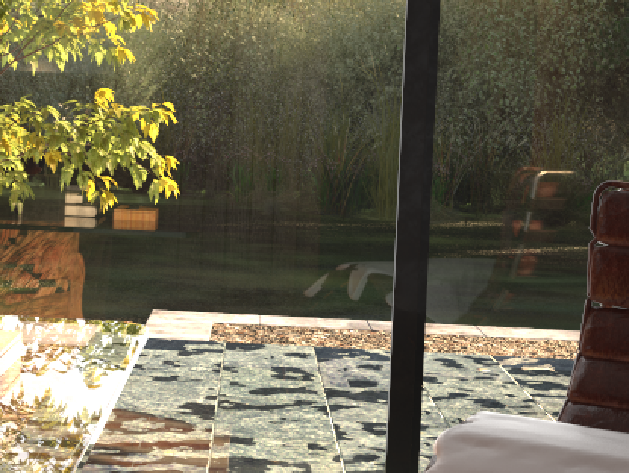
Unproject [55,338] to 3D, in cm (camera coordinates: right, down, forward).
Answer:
(-39, 15, 201)

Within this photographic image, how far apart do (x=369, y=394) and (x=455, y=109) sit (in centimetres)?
68

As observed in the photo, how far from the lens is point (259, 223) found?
3.09m

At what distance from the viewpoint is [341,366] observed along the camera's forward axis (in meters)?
3.13

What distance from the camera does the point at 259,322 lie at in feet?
10.2

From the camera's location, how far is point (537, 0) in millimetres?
3120

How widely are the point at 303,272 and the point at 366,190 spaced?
235mm

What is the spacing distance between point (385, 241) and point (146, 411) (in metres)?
0.68

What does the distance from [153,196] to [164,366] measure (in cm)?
39

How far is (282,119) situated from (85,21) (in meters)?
0.51

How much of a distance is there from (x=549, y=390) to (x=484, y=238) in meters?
0.38

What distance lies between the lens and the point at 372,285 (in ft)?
10.2

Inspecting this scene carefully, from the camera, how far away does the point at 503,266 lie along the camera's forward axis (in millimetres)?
3169

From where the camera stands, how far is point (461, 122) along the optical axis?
3137 millimetres

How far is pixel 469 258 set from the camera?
10.4 ft

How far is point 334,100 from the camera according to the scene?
3074 millimetres

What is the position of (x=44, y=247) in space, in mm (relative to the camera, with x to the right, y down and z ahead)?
(-623, 27, 3074)

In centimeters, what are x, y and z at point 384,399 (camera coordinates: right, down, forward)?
(16, 37, 314)
